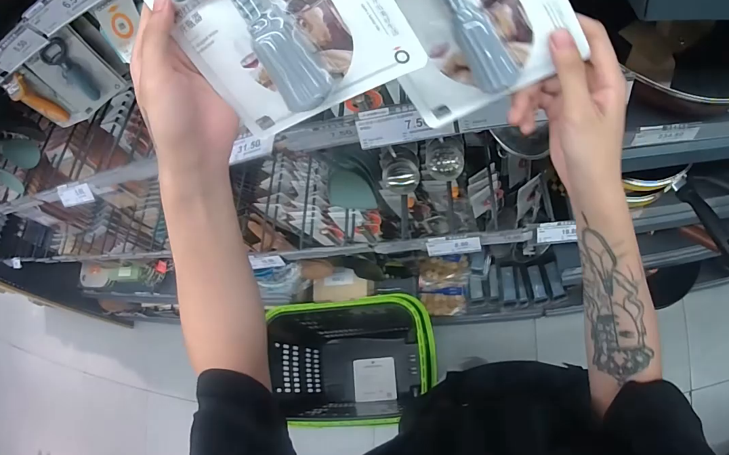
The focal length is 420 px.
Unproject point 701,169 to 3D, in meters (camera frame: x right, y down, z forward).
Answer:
(0.641, -0.096, 0.600)

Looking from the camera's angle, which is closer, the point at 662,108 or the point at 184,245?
the point at 184,245

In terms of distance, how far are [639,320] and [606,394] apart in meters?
0.090

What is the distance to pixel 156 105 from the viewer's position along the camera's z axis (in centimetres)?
23.6

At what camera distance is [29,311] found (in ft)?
7.357

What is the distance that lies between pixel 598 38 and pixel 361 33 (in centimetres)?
17.9

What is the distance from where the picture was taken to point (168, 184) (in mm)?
274

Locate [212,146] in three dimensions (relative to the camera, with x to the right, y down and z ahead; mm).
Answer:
(-109, -56, 282)

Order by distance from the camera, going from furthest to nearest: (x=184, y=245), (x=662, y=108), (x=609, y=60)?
1. (x=662, y=108)
2. (x=184, y=245)
3. (x=609, y=60)

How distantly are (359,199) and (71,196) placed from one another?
55.9 centimetres

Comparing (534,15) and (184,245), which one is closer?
(534,15)

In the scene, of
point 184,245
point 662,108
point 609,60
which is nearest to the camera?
point 609,60

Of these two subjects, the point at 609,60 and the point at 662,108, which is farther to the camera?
the point at 662,108

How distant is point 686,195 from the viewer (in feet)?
1.813

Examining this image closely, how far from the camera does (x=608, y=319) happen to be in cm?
33.5

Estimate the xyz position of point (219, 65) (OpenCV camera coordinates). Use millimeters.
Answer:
(-103, -112, 266)

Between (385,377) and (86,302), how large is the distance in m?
1.589

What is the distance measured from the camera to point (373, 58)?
0.804 feet

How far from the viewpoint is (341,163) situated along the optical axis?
77.9 centimetres

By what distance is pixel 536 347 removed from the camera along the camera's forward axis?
1385 millimetres

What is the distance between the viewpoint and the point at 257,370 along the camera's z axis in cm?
38.2

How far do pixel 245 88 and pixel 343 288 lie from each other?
1.250 meters

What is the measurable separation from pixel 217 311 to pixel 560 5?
14.51 inches
